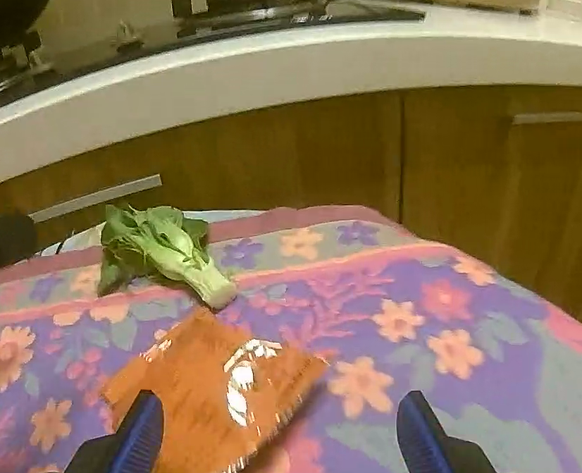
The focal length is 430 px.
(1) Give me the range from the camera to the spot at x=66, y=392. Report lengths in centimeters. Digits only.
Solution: 20.3
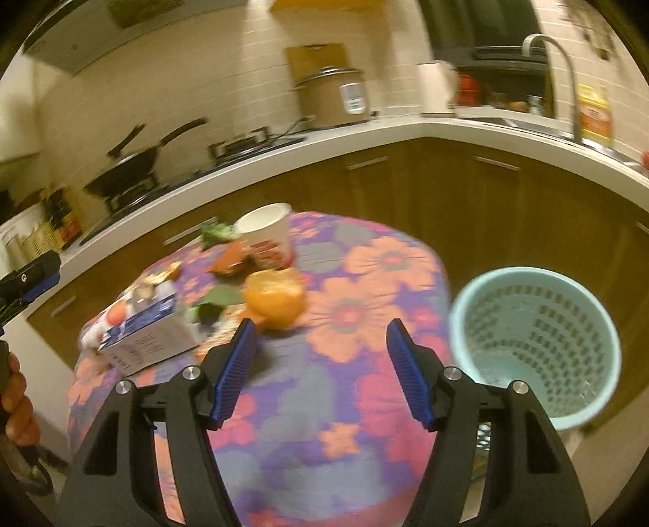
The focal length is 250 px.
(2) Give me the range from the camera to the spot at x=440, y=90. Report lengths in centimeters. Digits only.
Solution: 70.0
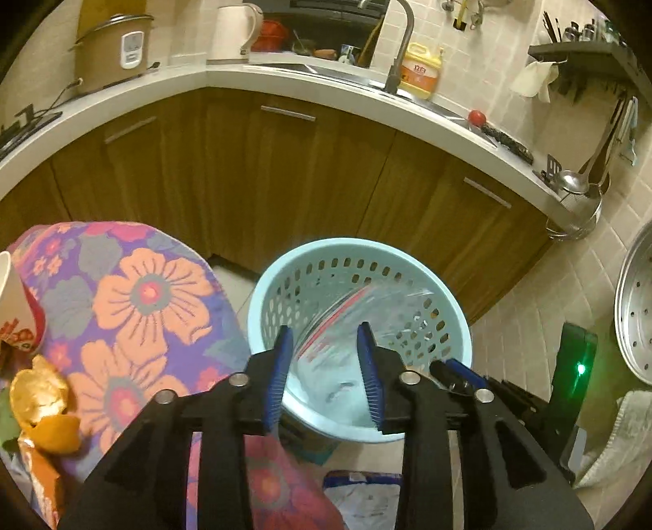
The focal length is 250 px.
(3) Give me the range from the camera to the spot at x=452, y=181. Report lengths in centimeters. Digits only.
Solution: 49.0
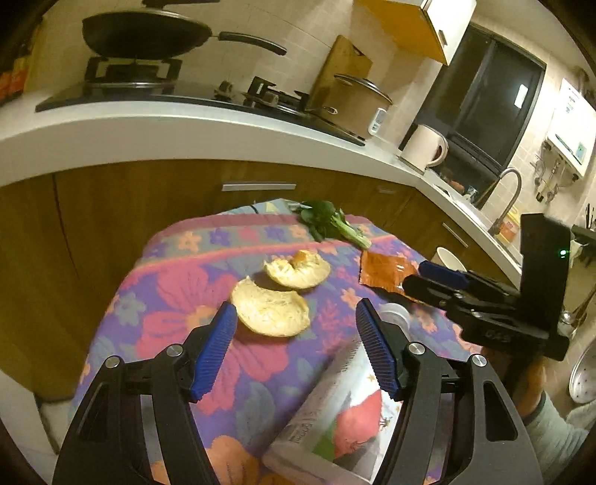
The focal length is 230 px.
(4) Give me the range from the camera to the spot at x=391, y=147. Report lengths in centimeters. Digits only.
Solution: 120.4
